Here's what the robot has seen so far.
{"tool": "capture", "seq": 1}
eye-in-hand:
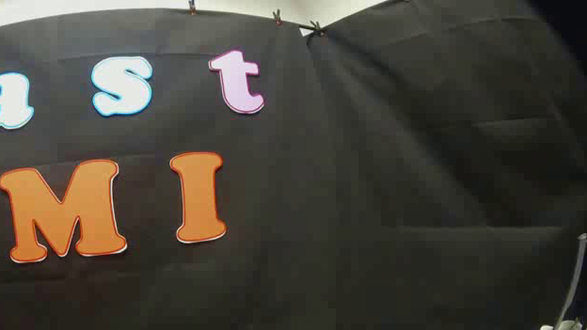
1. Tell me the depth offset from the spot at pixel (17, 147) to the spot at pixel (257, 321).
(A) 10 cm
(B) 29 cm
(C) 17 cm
B
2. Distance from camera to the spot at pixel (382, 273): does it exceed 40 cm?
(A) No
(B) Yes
B
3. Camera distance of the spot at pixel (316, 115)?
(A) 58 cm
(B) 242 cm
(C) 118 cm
C
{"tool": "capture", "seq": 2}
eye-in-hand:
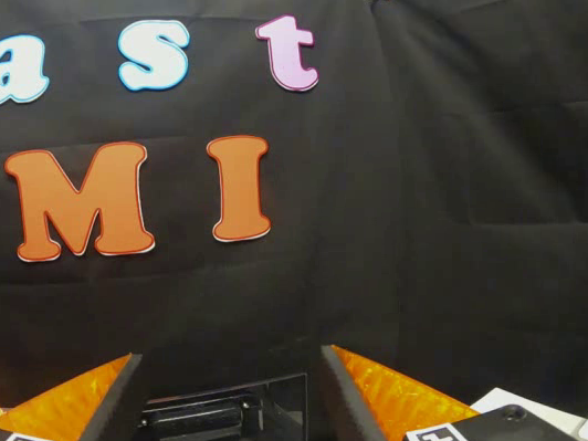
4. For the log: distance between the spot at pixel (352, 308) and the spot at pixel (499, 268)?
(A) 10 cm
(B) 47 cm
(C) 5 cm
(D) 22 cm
B
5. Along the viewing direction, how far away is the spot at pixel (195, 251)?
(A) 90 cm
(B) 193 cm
A
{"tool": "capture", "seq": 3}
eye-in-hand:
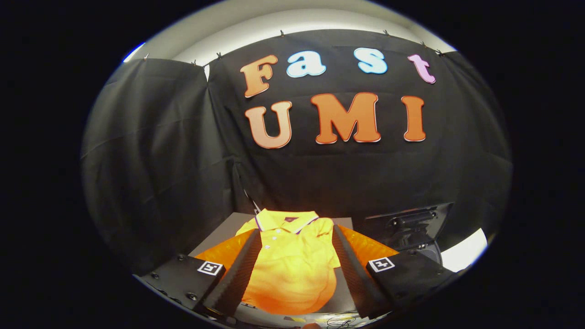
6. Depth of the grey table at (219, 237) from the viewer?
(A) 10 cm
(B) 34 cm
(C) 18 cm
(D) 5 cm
B
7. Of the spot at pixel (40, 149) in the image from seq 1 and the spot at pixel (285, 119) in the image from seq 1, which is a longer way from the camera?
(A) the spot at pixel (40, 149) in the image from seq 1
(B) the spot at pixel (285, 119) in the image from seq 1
B
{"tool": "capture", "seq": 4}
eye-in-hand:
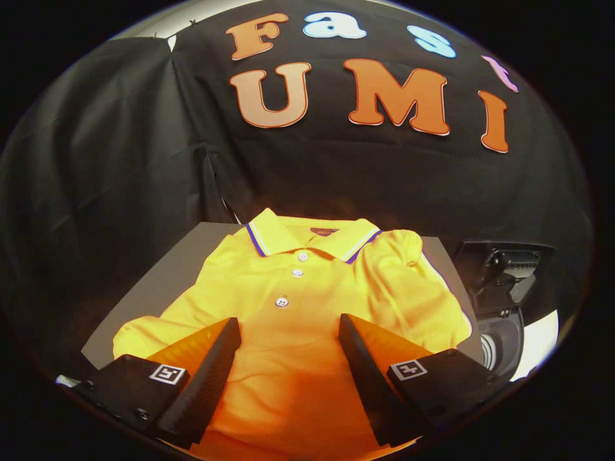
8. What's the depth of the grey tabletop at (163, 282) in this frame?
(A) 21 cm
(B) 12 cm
A
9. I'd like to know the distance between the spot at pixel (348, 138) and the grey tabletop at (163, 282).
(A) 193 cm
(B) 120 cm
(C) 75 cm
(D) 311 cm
C
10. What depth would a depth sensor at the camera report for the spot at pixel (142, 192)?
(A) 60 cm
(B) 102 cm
A
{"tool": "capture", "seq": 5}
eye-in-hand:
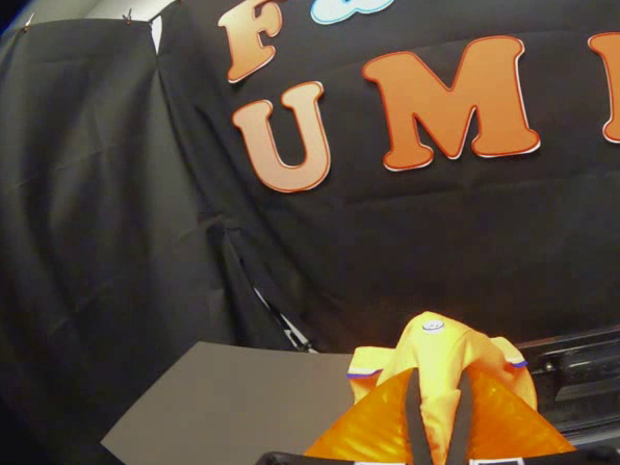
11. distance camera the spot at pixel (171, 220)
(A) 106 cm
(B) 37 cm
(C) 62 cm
A
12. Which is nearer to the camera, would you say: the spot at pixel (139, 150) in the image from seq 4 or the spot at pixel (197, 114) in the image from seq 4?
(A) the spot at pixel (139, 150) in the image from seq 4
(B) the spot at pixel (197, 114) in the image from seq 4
A
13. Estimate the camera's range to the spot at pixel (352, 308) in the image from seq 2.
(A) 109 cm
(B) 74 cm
A
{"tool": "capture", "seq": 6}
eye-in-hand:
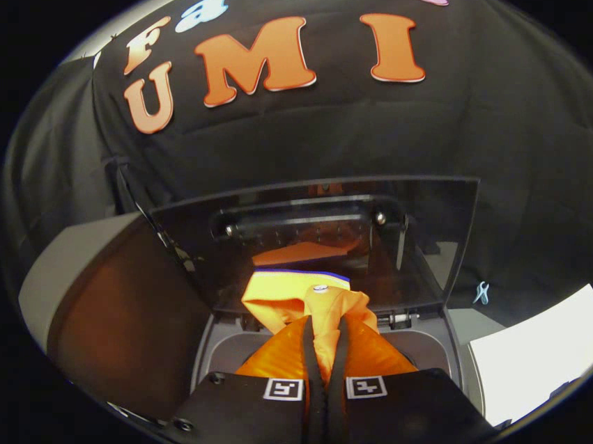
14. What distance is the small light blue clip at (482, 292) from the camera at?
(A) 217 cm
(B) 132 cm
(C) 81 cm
C
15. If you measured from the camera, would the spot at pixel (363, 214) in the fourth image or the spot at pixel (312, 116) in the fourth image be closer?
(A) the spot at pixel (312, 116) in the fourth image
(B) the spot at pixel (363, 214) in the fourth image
A
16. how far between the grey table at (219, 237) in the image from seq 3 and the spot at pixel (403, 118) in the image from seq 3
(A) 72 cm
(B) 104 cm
B
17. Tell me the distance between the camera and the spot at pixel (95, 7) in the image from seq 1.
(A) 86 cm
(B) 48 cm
A
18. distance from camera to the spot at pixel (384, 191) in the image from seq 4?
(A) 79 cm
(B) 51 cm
A
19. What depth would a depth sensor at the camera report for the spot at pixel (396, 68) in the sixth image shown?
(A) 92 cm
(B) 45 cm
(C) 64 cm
B
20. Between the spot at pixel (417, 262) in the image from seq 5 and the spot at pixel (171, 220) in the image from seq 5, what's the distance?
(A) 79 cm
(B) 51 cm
A
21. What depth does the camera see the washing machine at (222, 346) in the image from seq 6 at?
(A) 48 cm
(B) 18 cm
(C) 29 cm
C
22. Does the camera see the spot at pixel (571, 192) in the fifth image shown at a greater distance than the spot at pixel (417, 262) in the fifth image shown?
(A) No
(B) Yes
A
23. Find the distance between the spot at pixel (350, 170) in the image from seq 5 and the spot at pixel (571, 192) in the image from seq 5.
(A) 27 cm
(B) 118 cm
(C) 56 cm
C
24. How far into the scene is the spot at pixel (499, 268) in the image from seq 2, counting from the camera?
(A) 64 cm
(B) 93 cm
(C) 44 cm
B
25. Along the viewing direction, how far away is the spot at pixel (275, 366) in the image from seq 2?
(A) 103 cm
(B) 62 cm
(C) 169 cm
A
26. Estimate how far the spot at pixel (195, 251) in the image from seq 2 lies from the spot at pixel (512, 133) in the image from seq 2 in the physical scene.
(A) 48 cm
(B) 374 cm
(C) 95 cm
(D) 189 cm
C
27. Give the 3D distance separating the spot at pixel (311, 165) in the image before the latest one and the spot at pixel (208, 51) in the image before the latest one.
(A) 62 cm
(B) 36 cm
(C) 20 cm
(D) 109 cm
A
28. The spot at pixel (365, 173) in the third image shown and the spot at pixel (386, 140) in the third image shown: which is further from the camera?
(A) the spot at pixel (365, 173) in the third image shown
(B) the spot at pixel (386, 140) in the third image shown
A
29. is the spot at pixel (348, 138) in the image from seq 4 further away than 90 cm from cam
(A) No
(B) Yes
A
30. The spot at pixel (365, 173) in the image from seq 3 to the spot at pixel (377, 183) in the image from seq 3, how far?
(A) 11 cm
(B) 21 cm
A
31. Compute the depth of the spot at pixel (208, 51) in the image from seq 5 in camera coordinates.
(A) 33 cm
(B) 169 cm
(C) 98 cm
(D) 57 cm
C
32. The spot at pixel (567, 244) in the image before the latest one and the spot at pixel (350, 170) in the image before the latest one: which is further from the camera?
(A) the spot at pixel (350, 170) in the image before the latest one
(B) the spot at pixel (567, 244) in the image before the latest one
A
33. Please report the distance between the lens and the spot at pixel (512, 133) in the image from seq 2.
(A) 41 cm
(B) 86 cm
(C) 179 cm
B
